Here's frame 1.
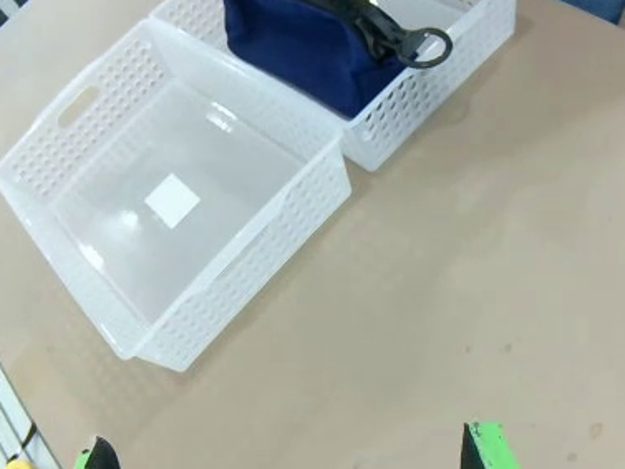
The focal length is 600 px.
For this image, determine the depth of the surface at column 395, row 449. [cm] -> I'd say 37.3 cm.
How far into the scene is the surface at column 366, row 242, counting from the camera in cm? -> Its depth is about 45.9 cm.
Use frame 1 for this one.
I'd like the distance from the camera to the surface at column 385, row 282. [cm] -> Approximately 43.9 cm.
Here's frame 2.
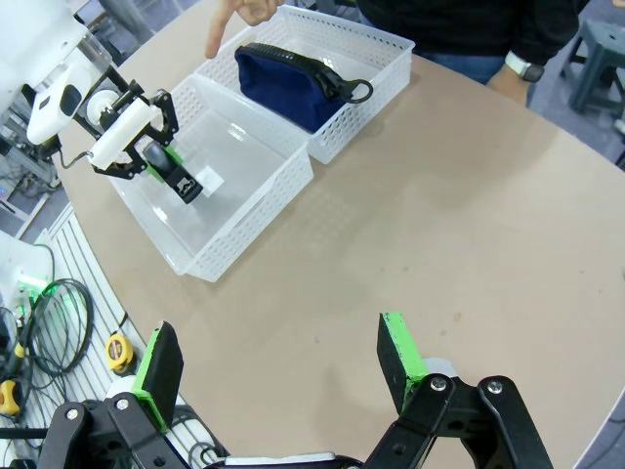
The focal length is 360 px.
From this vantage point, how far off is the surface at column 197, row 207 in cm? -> Estimated at 50.5 cm.
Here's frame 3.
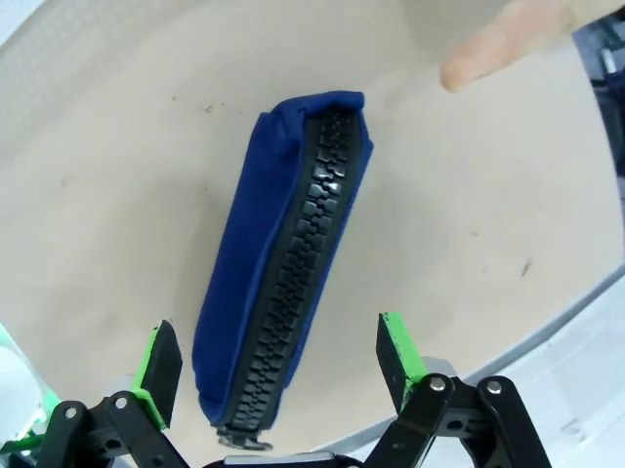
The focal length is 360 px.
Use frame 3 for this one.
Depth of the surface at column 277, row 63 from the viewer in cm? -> 21.7 cm or so.
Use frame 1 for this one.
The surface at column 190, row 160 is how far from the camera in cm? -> Roughly 54.6 cm.
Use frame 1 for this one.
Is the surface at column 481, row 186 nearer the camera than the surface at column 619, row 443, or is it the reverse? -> The surface at column 619, row 443 is closer to the camera.
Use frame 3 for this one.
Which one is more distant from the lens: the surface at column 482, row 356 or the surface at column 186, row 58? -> It would be the surface at column 482, row 356.
